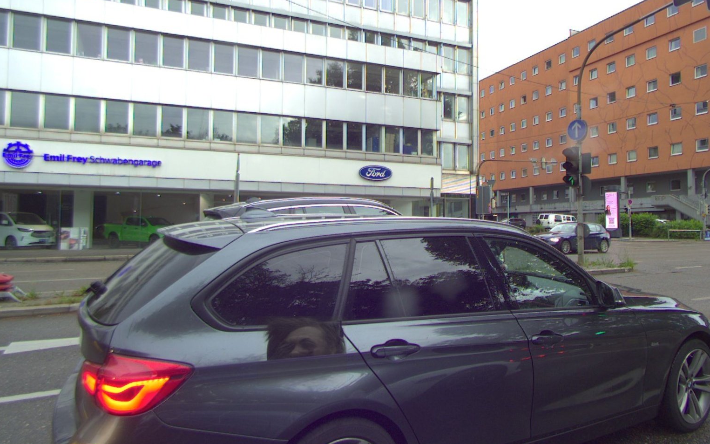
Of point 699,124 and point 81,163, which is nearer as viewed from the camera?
point 81,163

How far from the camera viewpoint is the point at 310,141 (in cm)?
2834

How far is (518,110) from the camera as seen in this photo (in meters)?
76.3

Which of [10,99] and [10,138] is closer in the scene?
[10,138]

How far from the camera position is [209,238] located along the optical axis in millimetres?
1951

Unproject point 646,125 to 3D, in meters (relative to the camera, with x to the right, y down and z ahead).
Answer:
(35.73, -11.31, 55.15)

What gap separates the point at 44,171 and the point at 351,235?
2397 cm

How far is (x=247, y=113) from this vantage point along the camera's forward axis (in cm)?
2749

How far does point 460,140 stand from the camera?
110 feet

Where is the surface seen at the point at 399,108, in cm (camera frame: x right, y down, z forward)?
(274, -671, 2796)

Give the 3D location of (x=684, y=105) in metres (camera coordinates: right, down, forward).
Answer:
(37.40, -12.62, 50.89)

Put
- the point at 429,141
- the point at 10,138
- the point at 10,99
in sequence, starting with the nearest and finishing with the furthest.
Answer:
the point at 10,138 → the point at 10,99 → the point at 429,141

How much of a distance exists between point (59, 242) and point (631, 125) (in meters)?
61.6

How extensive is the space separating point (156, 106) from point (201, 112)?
303 cm

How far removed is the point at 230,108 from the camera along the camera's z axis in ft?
80.1

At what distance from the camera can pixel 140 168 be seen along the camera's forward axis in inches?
892

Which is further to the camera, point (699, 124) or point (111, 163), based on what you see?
point (699, 124)

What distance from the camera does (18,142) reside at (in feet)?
68.6

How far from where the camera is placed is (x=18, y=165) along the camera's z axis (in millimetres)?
20871

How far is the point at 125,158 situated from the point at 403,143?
50.9 feet

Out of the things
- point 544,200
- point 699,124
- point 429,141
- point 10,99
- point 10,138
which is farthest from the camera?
point 544,200

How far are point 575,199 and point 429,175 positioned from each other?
48980 millimetres

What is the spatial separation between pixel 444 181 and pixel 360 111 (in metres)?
9.17
